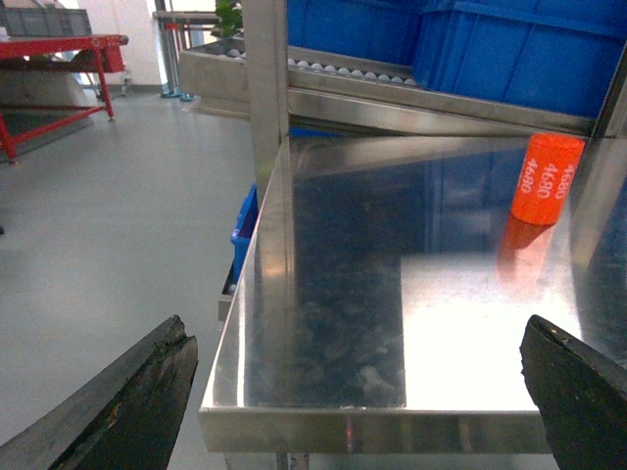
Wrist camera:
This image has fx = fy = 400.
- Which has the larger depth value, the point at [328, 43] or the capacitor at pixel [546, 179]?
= point at [328, 43]
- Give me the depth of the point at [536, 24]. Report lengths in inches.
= 27.4
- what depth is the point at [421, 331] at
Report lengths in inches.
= 10.7
